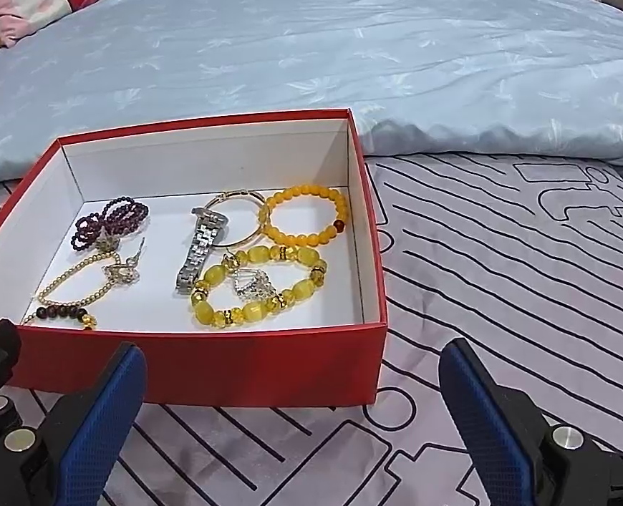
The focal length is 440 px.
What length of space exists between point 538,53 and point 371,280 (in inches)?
18.29

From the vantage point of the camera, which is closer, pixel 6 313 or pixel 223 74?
pixel 6 313

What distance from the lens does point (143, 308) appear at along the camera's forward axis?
0.845 feet

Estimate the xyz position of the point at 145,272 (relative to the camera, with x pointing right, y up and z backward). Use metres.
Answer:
(-0.109, -0.013, -0.279)

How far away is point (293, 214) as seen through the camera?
1.028 feet

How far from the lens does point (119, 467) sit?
0.185m

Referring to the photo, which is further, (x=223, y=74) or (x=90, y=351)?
(x=223, y=74)

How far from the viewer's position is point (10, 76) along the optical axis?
508 mm

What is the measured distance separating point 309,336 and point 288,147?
7.17 inches

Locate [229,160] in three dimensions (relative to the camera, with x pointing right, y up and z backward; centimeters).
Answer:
(-6.0, 6.8, -31.7)

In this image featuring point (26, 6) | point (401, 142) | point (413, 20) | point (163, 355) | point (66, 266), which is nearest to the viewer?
point (163, 355)

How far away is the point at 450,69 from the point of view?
412 millimetres

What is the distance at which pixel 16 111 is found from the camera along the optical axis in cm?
40.6

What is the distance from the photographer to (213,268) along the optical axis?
0.269 meters

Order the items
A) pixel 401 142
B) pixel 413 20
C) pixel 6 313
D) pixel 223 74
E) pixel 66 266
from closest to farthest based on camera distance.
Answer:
pixel 6 313
pixel 66 266
pixel 401 142
pixel 223 74
pixel 413 20

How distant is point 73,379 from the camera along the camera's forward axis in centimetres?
19.7

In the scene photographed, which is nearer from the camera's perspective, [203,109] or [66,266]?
[66,266]

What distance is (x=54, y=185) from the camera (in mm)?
296

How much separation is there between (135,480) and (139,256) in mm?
157

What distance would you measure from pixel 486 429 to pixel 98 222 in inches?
11.61

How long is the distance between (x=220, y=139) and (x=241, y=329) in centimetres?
14.1

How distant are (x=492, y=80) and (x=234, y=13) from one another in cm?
41.4

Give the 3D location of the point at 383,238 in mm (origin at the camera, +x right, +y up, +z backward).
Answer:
(48, 9, -291)
